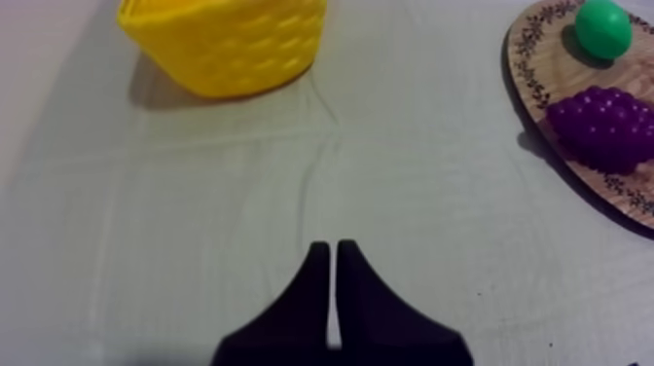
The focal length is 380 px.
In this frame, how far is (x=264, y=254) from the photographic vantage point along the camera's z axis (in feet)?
0.88

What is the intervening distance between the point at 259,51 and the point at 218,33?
40mm

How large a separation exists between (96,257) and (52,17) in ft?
1.92

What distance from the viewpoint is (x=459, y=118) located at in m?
0.31

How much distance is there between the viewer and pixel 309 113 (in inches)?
12.96

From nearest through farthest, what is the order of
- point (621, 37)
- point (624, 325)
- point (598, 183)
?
point (624, 325) → point (598, 183) → point (621, 37)

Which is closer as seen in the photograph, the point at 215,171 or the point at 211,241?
the point at 211,241

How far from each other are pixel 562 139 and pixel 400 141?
0.447 ft

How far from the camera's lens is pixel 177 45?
0.884 ft

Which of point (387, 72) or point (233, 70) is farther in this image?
point (387, 72)

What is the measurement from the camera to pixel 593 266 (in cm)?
22.7

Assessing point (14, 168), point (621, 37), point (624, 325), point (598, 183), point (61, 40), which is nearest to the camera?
point (624, 325)

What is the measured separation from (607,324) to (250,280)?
0.27m

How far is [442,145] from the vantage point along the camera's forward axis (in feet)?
0.97

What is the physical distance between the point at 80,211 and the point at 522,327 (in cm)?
39.0

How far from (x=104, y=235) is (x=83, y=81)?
0.827ft

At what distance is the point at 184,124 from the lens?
34.3 centimetres

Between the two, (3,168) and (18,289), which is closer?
(18,289)

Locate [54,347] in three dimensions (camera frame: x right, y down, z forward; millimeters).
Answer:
(-238, 141, 243)

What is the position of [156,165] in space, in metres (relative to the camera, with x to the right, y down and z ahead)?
(-0.158, -0.018, 0.323)

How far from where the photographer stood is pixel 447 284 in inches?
9.48

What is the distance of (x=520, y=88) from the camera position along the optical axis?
30.0 cm

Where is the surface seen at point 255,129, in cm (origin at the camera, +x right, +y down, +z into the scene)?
(-6.3, -4.9, 32.8)
